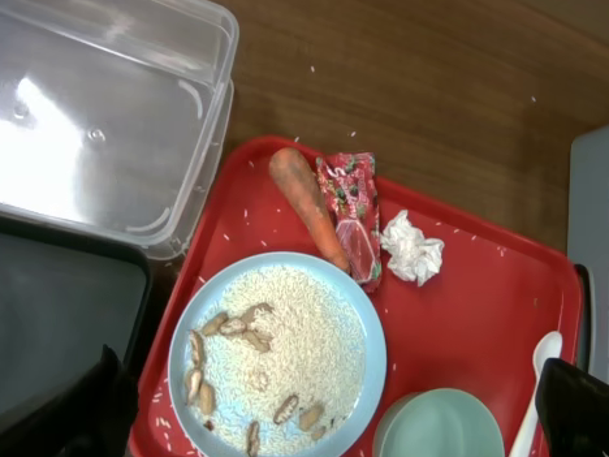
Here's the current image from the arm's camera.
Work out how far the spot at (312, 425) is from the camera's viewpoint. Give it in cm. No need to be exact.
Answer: 36
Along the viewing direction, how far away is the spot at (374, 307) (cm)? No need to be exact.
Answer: 38
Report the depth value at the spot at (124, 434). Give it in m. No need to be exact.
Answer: 0.09
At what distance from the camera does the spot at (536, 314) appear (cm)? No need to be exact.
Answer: 44
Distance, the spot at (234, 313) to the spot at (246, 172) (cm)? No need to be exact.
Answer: 13
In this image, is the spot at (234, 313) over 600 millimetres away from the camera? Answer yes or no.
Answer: no
